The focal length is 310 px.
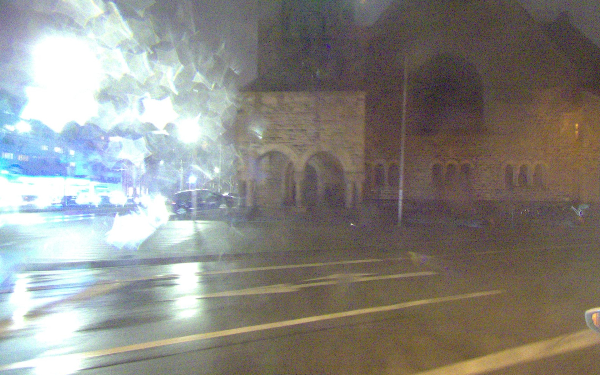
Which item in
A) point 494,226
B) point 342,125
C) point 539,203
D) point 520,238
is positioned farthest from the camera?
point 539,203

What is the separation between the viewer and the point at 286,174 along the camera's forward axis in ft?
73.6

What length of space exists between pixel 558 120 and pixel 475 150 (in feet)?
20.8

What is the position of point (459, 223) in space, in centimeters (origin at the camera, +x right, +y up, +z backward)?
(759, -157, -1485)

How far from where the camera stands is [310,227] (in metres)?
12.0

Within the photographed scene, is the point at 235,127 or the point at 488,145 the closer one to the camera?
the point at 235,127

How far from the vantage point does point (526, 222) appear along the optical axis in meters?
16.8

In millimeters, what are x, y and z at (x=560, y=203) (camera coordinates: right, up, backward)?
(17393, -897, -20694)

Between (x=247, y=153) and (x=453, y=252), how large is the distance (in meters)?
11.5

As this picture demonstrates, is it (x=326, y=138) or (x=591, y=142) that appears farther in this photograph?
(x=591, y=142)

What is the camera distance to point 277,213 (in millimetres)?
15537

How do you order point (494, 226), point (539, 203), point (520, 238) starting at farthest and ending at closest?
1. point (539, 203)
2. point (494, 226)
3. point (520, 238)

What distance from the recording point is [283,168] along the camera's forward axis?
22.2m

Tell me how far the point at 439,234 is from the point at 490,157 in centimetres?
1545

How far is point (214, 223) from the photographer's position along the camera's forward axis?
13203 mm

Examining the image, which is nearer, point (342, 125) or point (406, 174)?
point (342, 125)

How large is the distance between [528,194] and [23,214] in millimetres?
31364

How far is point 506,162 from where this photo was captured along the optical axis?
23.2m

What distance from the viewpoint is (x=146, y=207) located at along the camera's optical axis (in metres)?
16.2

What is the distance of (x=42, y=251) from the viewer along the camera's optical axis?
7.56 m

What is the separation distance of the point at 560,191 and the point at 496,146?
5588 millimetres

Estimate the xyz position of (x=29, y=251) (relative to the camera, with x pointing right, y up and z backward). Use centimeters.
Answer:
(-673, -145, -759)

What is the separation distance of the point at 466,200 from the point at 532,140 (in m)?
6.58
